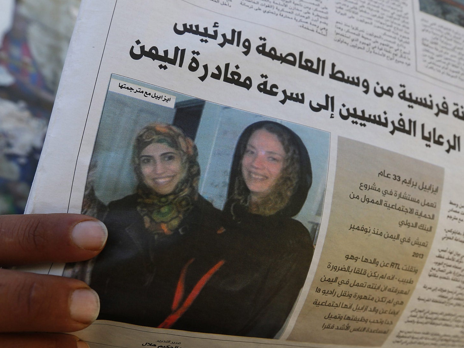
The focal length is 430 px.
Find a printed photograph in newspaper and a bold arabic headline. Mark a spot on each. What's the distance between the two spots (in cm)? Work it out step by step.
Printed photograph in newspaper: at (201, 212), depth ≈ 19.8 cm
Bold arabic headline: at (344, 107), depth ≈ 23.2 cm
Gap in the image plane ≈ 9.4 cm
Depth gap = 23.2 − 19.8 = 3.4 cm
Total distance = √(gap in the image plane² + depth gap²) = √(9.4² + 3.4²) = 10.0 cm
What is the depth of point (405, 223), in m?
0.234
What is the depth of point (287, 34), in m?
0.230
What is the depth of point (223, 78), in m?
0.211
